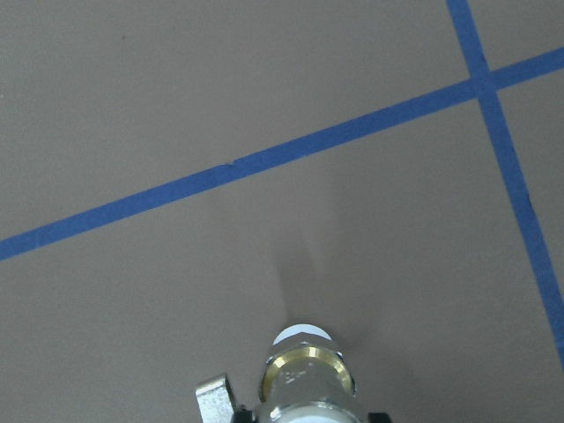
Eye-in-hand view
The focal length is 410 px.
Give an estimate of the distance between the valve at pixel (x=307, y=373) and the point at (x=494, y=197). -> 12.8 centimetres
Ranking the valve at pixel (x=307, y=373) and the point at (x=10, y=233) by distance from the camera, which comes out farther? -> The point at (x=10, y=233)
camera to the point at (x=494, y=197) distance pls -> 20.7 centimetres
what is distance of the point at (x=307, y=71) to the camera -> 20.7 centimetres
